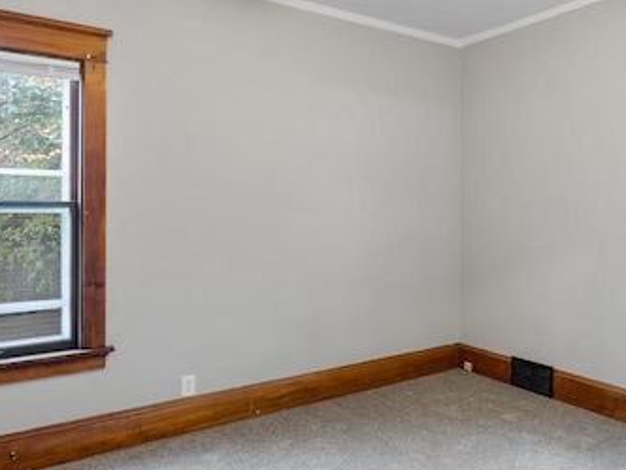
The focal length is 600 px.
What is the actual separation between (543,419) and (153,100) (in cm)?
297

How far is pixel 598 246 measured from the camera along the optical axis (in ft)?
11.8

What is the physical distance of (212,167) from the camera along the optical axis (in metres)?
3.72

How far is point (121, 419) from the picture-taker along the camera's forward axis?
3.49 metres

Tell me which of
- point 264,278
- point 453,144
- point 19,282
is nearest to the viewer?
point 19,282

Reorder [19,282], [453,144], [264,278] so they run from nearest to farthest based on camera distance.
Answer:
[19,282], [264,278], [453,144]

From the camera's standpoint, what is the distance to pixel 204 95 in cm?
368

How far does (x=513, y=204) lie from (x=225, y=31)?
2305 mm

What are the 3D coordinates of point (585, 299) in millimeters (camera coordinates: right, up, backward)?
(1772, -422, -3696)

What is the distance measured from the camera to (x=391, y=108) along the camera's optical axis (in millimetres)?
4409

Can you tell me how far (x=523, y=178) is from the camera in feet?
13.6

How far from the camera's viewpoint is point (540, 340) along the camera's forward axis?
4028 mm

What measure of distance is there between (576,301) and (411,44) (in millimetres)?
2257

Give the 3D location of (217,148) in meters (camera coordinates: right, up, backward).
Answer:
(-0.55, 0.53, -3.73)

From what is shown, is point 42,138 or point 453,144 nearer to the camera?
point 42,138

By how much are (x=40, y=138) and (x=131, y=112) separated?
455 millimetres

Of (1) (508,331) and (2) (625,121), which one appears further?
(1) (508,331)

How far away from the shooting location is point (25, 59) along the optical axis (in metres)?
3.23

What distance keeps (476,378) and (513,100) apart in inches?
83.0

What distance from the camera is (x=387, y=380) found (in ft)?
14.5

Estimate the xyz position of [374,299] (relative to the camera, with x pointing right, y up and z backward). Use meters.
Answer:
(0.46, -0.47, -4.39)

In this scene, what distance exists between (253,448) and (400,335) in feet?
5.03
